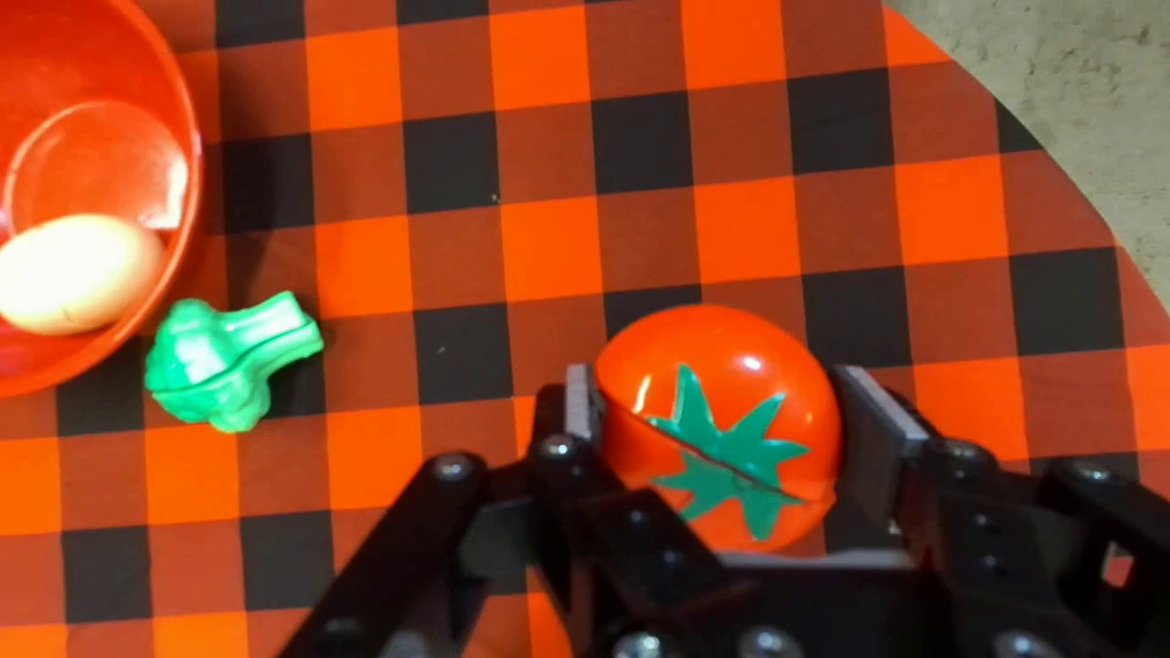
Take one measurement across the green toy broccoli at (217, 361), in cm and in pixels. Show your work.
True size ≈ 5.9 cm
Edge pixels: (172, 415), (276, 294)
Size in pixels = √((276 - 172)² + (415 - 294)²) = 160 px
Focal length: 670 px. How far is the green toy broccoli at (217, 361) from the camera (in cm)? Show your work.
Depth = focal length × true size / size in pixels = 670 × 5.9 / 160 = 24.7 cm
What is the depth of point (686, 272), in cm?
27.3
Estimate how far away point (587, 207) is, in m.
0.278
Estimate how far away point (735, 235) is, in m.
0.272
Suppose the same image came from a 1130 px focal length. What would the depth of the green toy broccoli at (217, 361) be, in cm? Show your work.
Depth = focal length × true size / size in pixels = 1130 × 5.9 / 160 = 41.7 cm
